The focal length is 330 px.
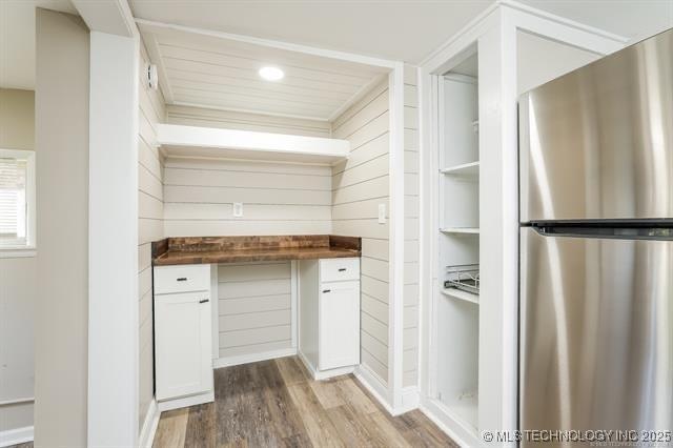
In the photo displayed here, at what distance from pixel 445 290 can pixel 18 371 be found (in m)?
2.69

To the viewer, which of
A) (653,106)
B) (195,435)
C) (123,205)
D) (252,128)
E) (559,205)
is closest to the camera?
(653,106)

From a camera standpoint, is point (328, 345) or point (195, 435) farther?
point (328, 345)

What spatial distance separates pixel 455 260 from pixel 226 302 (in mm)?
1838

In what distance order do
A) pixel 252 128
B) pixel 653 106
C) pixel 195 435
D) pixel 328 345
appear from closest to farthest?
pixel 653 106, pixel 195 435, pixel 328 345, pixel 252 128

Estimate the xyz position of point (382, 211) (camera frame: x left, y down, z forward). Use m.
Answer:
(-0.30, -0.08, 2.14)

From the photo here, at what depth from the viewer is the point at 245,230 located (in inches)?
110

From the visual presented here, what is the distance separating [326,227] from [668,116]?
2.37 metres

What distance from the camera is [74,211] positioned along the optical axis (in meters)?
1.46

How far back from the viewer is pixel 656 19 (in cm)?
156

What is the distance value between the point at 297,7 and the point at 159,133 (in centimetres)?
120

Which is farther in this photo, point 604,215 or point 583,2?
point 583,2

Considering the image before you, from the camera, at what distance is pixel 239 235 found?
2775mm

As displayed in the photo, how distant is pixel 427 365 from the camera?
6.64 feet

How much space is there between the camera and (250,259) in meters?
2.15

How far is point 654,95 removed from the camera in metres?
0.99

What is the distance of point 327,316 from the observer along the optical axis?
2355 millimetres

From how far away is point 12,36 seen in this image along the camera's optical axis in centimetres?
162

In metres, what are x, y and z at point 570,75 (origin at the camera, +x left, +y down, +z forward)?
(-0.87, -0.55, 1.22)

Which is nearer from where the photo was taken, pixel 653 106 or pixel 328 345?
pixel 653 106

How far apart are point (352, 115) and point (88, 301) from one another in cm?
208

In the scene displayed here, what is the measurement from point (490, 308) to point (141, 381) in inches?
69.8

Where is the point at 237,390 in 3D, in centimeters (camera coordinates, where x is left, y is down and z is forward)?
(69, 117, 229)
